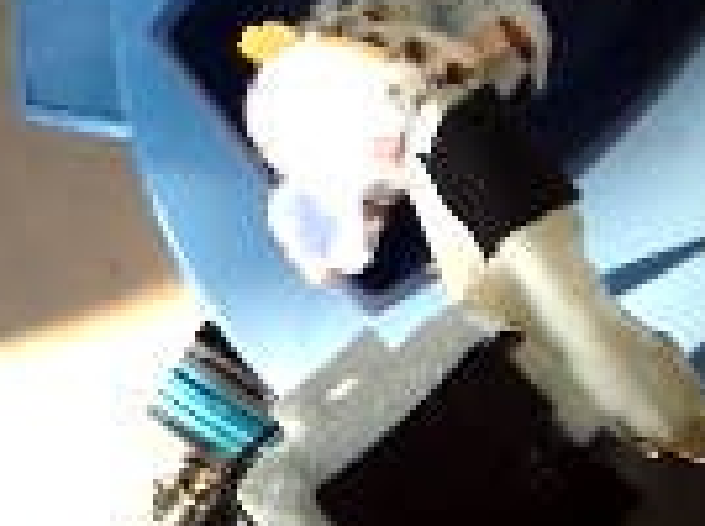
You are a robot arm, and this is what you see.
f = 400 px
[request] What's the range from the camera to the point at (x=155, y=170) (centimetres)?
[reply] 34.0
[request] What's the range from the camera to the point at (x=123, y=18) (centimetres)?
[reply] 27.9
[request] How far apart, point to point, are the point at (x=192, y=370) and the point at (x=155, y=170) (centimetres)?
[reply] 26.3
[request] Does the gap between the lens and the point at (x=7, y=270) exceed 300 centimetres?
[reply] No
